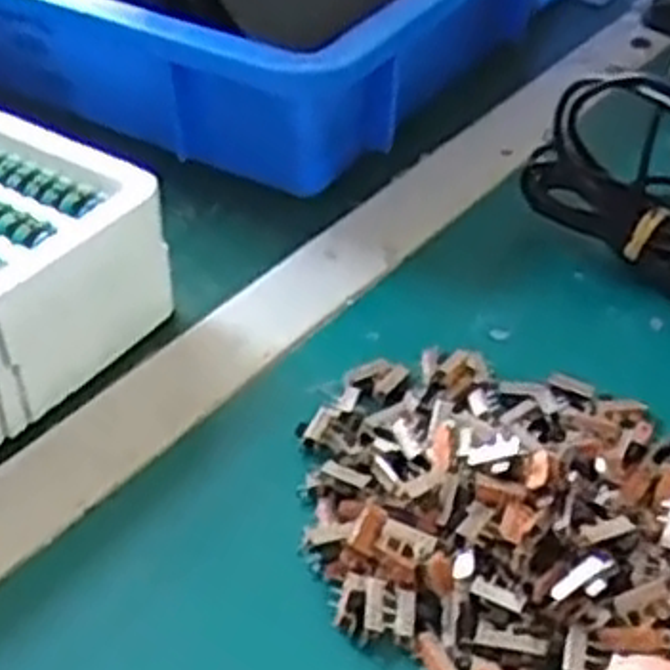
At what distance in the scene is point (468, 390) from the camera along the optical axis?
1.365 feet

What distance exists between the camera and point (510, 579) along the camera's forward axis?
33.6 centimetres

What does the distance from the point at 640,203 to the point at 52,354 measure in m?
0.237

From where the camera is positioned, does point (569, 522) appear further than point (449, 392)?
No

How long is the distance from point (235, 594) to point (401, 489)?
0.060 m

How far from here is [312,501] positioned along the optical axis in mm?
380

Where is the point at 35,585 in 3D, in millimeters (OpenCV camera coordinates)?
(-93, 78, 357)

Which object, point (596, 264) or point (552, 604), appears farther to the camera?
point (596, 264)

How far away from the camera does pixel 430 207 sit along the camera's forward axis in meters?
0.519

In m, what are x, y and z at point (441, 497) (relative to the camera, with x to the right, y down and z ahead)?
(0.032, 0.049, 0.353)

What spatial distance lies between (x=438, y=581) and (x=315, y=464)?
0.068 metres

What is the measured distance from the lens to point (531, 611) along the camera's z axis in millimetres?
333

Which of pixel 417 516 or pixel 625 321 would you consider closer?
pixel 417 516

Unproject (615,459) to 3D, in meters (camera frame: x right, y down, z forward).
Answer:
(0.088, 0.039, 0.371)

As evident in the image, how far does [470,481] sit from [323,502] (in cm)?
5.0

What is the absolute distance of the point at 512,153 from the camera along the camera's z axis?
0.558m

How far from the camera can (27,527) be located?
373mm

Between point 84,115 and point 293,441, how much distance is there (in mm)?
268

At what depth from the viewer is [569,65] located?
0.619m

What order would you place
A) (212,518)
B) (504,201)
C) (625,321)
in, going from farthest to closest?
1. (504,201)
2. (625,321)
3. (212,518)

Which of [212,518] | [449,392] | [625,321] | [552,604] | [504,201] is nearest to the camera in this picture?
[552,604]

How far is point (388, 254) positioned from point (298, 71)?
0.086m

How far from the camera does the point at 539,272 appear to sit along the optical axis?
47.6 centimetres
